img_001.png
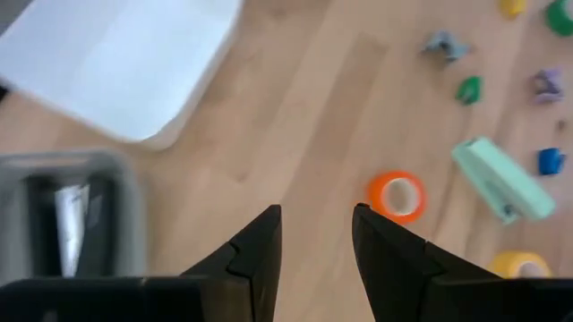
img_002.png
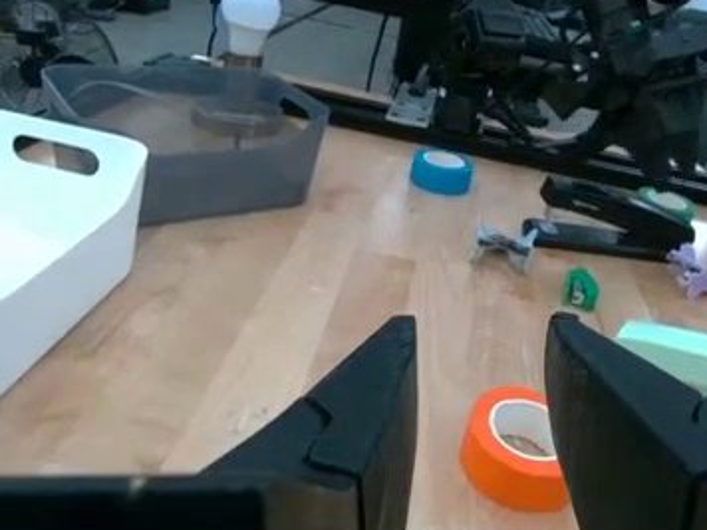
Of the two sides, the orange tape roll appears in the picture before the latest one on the right.
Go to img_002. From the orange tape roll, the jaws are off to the left as seen in the photo.
